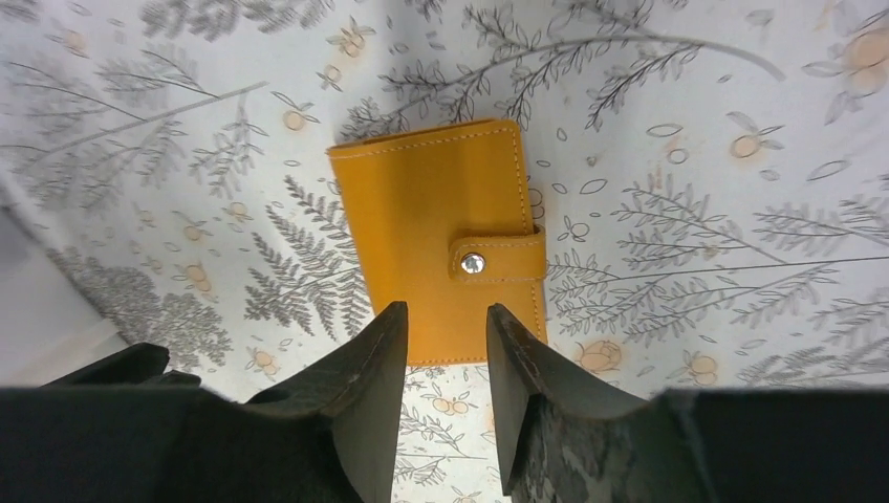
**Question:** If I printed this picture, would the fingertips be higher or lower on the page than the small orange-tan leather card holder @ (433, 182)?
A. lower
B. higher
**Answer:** A

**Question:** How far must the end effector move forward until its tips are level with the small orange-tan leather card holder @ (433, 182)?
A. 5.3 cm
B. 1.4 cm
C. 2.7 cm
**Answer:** A

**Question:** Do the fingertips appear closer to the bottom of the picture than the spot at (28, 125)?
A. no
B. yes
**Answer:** B

